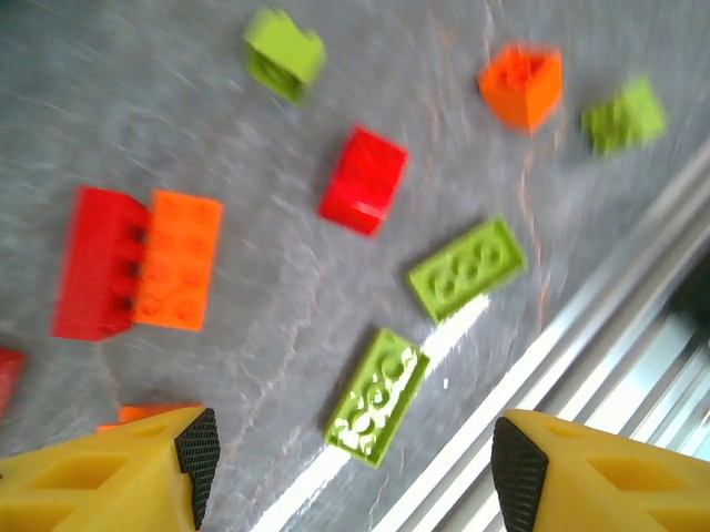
Operator: From the camera's view, which side of the green brick at x=479, y=261 faces away from the long orange brick at x=175, y=272, right or left, so a sideways reach there won't hit the long orange brick at x=175, y=272?
A) left
B) right
Robot: B
Operator: If the robot pushed the green brick at x=479, y=261 sideways toward the lime green lego at x=371, y=410, would it push to the right or left, as seen by the camera?
A) left
B) right
Robot: A
Operator: If you slide a sheet of paper up over the printed photo from its bottom edge, which of the lime green lego at x=371, y=410 or the green brick at x=479, y=261 gets hidden first?
A) the green brick
B) the lime green lego
Robot: B
Operator: If the long orange brick at x=175, y=272 were nudged slightly to the left from the camera's view, would the long orange brick at x=175, y=272 and the lime green lego at x=371, y=410 end up further apart or closer together?
A) further apart
B) closer together
Robot: A
Operator: Tearing strips off a print of this image starting at its top, which of the long orange brick at x=175, y=272 or the lime green lego at x=371, y=410 is torn away first?
A) the lime green lego
B) the long orange brick
Robot: B
